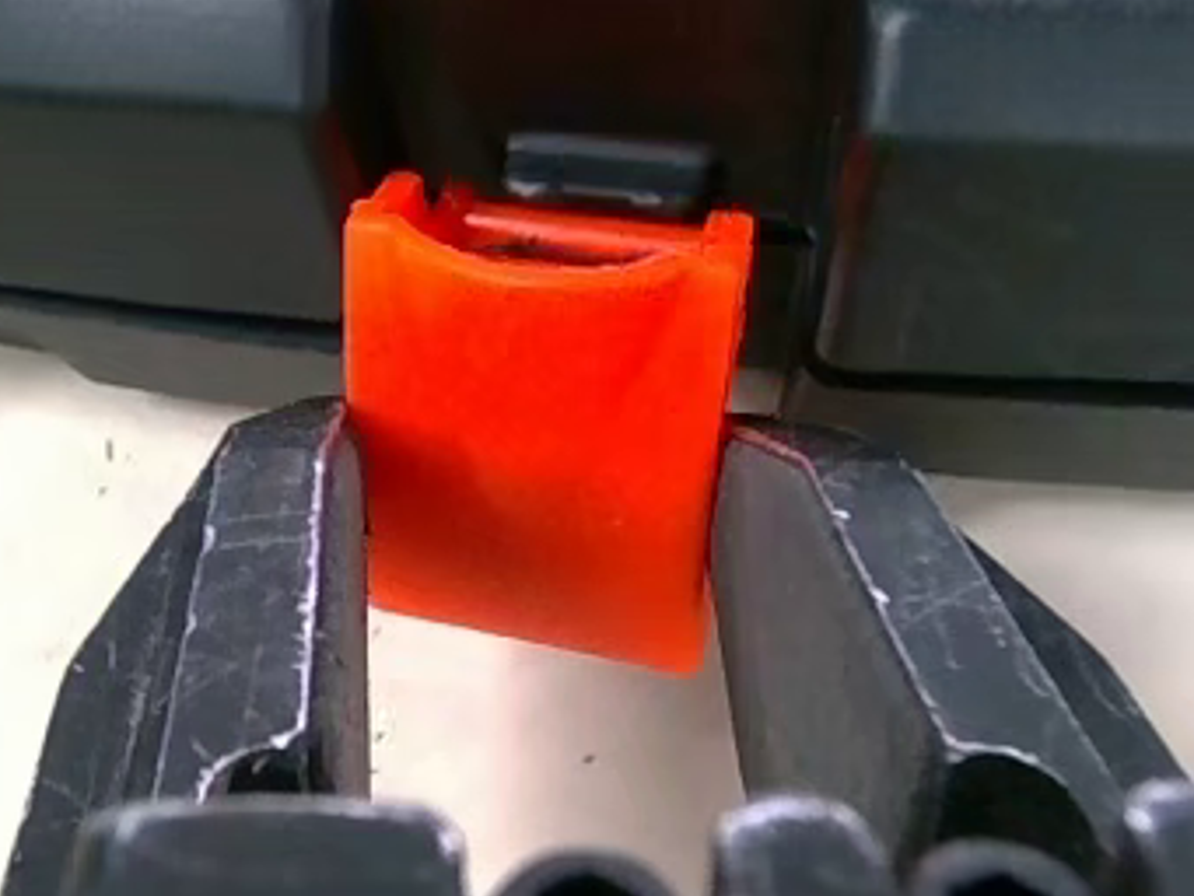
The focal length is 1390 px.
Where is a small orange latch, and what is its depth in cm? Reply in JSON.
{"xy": [540, 358], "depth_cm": 9.6}
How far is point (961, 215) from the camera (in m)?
0.090
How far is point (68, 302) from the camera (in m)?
0.133
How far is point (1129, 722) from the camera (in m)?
0.067
